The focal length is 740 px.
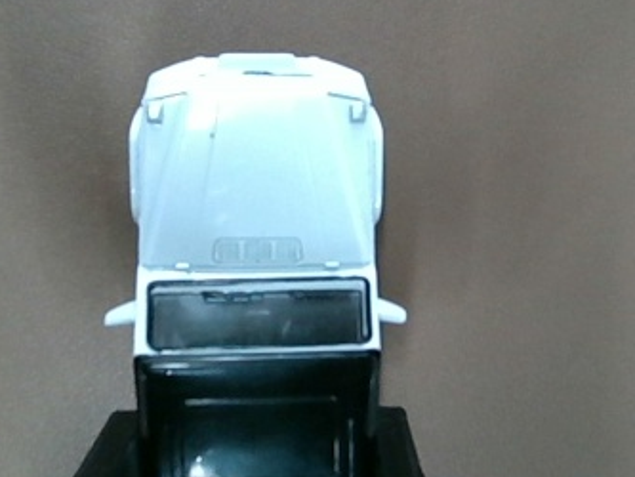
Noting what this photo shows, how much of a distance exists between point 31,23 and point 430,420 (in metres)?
0.135

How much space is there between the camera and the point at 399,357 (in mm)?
187

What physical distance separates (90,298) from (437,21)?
0.342 feet

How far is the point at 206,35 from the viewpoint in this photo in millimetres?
164

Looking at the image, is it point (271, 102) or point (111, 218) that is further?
point (111, 218)

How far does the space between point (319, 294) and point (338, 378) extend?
0.60 inches

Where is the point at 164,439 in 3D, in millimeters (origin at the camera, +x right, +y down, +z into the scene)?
(-27, 35, 134)

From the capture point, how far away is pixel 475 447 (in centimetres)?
19.5

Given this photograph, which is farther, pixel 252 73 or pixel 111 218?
pixel 111 218

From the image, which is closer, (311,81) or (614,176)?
(311,81)

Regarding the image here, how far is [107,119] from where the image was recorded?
167 millimetres

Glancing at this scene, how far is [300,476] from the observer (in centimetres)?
13.8

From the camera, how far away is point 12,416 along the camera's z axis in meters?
0.182

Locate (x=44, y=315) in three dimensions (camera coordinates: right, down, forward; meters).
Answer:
(-0.065, 0.018, 0.176)

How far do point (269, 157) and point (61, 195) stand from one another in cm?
6.2

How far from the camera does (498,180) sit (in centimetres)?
17.9

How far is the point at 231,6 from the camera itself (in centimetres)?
16.3

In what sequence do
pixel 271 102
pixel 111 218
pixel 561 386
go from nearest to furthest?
pixel 271 102 → pixel 111 218 → pixel 561 386

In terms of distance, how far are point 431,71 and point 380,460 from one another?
87 millimetres

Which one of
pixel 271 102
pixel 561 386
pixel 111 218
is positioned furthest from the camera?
pixel 561 386

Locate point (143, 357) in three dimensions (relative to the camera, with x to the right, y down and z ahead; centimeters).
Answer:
(-3.0, 2.0, 13.0)

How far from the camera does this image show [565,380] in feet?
0.634
